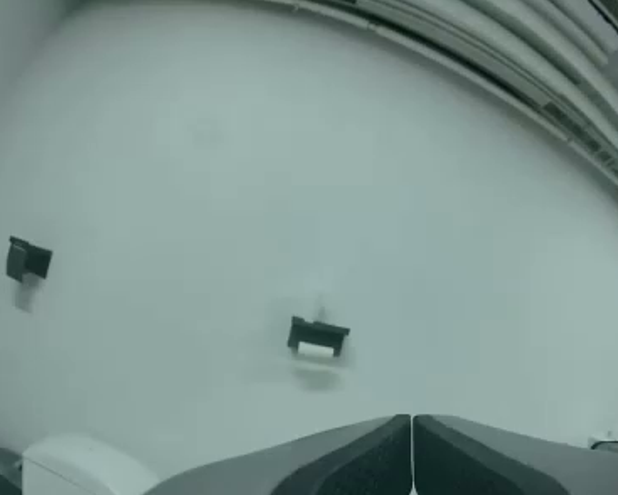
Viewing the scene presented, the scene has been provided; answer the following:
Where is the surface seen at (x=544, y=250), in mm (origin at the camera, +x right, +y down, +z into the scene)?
(1181, -37, 937)

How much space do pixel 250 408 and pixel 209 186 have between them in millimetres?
739

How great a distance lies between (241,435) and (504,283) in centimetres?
119.4

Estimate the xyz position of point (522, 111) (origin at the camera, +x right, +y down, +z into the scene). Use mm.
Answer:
(1247, -955, 1176)

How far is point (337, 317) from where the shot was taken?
32.58 inches

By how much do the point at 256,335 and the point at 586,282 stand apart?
5.900 feet

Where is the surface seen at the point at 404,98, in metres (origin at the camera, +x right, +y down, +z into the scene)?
(0.397, -0.721, 1.088)

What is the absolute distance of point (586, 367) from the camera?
30.21 inches

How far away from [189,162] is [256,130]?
0.866ft

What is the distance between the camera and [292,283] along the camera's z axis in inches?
33.50

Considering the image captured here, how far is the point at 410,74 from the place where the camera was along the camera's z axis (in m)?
1.135

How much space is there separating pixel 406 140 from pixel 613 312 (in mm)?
1835

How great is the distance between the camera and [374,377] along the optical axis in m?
0.777

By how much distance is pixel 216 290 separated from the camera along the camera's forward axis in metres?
0.837

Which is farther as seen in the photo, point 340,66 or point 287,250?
point 340,66

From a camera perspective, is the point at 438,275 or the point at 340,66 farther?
the point at 340,66

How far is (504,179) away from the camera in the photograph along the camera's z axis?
3.353ft

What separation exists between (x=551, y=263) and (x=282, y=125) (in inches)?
56.70

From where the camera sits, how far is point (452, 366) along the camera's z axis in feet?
2.581

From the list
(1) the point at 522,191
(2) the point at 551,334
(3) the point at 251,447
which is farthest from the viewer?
(1) the point at 522,191

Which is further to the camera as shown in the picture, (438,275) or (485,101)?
(485,101)

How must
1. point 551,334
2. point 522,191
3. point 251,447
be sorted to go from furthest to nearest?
1. point 522,191
2. point 551,334
3. point 251,447

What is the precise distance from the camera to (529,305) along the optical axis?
2.815 ft
